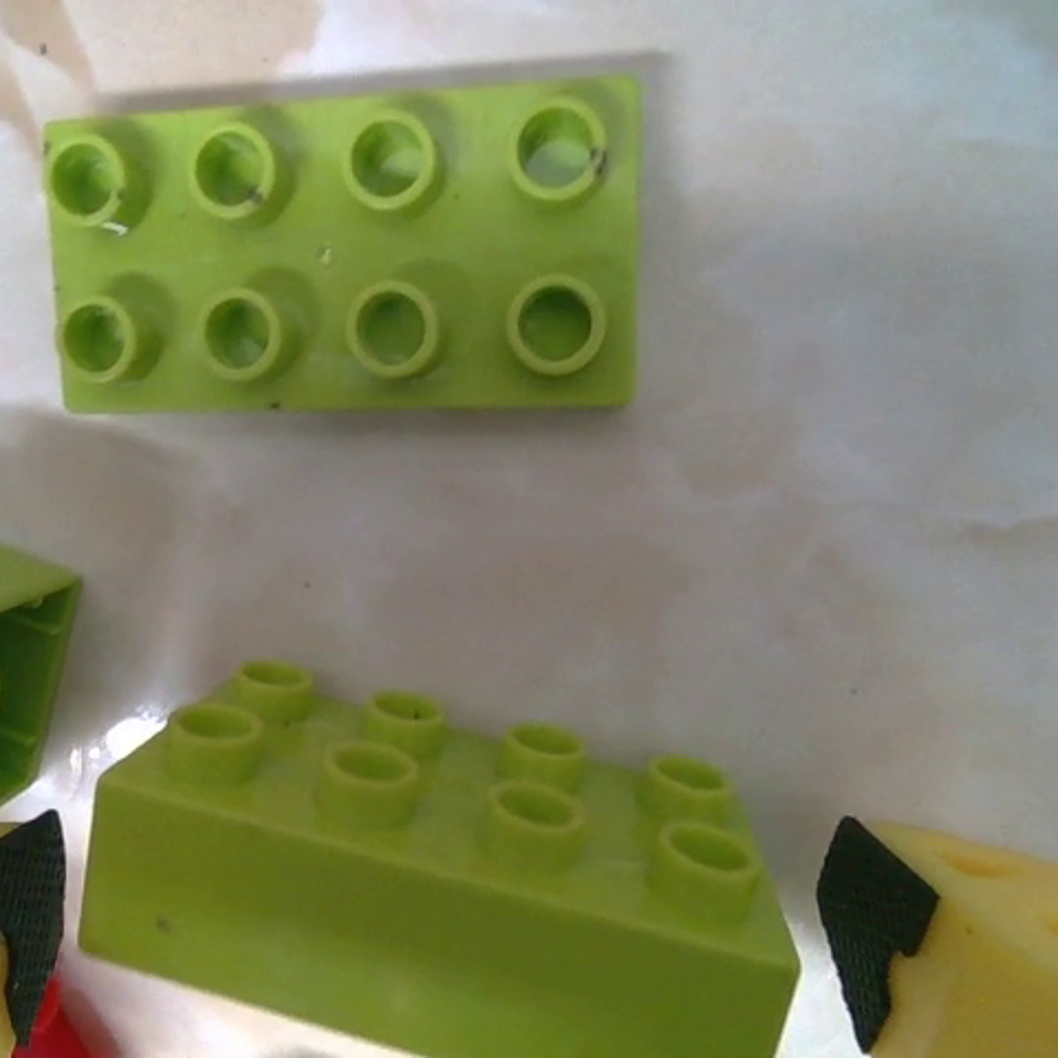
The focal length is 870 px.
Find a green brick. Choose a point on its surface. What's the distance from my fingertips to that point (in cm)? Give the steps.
Where the fingertips would meet: pixel (440, 866), depth ≈ 9.3 cm
Green brick: pixel (378, 871), depth ≈ 7.6 cm
Ahead = object depth - fingertip depth = 7.6 - 9.3 = -1.7 cm
Right of the fingertips ≈ -0.6 cm
Down from the fingertips ≈ -0.6 cm
Distance = √(ahead² + right² + down²) = √((-1.7)² + (-0.6)² + (-0.6)²) = 1.9 cm
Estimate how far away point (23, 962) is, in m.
0.086
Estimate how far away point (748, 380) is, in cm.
9.4
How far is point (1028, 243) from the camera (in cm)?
8.7
